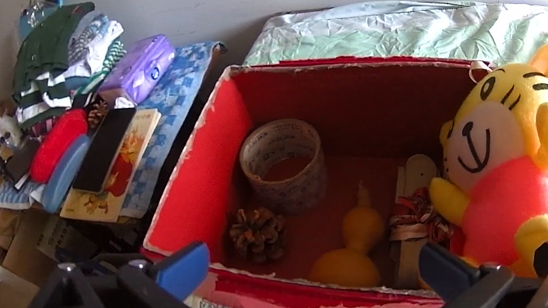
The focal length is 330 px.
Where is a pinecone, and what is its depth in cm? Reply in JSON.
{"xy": [257, 235], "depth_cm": 29.3}
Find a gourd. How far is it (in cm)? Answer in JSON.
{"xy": [352, 247], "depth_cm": 27.8}
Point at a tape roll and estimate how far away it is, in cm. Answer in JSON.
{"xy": [283, 166], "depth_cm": 38.5}
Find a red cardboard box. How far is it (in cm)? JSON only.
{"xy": [192, 176], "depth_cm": 25.3}
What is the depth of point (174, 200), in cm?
22.9
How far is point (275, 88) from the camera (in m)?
0.312
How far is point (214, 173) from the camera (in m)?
0.285
